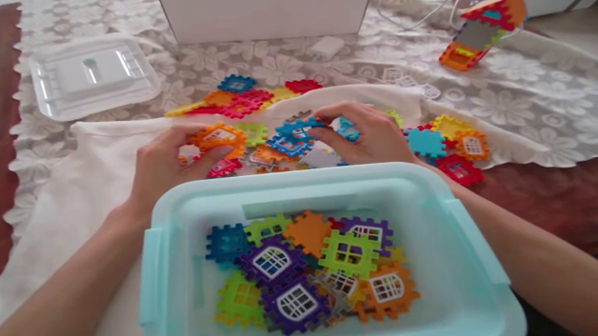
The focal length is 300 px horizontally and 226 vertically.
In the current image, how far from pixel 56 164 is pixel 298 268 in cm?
35.0

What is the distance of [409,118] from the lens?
0.451 meters

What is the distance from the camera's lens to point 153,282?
0.193 metres

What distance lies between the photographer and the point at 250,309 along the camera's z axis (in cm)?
28.8

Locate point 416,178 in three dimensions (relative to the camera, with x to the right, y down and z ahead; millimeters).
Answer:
(98, 12, 268)

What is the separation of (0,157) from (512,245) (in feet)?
2.104

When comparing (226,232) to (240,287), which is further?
(226,232)

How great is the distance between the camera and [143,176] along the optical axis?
0.292 metres

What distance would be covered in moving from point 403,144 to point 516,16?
0.329 metres

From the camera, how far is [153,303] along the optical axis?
0.186 metres

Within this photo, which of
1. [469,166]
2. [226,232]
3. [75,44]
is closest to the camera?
[226,232]

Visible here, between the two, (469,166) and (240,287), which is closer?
(240,287)

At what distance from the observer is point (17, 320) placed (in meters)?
0.223

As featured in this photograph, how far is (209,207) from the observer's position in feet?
0.966

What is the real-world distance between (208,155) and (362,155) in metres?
0.165

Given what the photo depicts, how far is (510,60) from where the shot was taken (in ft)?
1.855

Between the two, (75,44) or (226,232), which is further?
(75,44)

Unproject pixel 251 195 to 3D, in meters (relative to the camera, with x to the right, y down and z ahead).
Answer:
(-0.046, 0.035, 0.285)

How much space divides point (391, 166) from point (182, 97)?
14.22 inches

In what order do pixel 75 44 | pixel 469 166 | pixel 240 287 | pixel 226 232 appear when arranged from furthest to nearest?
1. pixel 75 44
2. pixel 469 166
3. pixel 226 232
4. pixel 240 287

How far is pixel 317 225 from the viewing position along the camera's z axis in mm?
328

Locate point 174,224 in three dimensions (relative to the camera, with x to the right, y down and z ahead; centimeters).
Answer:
(-10.1, 6.0, 23.5)

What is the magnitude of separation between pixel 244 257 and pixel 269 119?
0.804 ft
